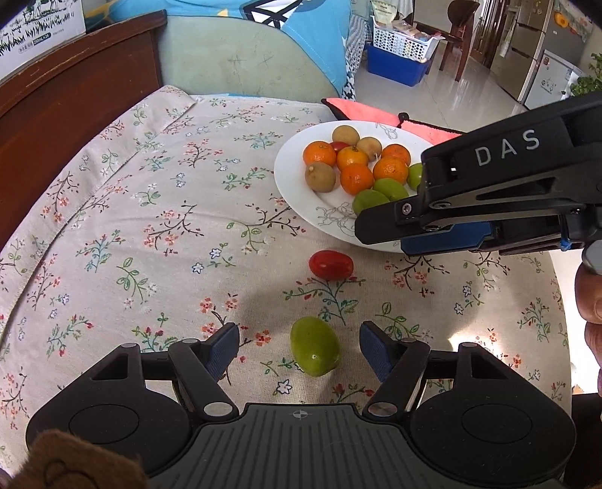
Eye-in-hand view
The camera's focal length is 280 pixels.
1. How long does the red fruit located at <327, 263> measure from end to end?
about 3.1 centimeters
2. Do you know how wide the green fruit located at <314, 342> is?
about 2.7 centimeters
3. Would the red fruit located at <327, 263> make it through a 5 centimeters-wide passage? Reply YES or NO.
YES
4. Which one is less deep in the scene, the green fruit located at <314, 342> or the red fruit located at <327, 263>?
the green fruit
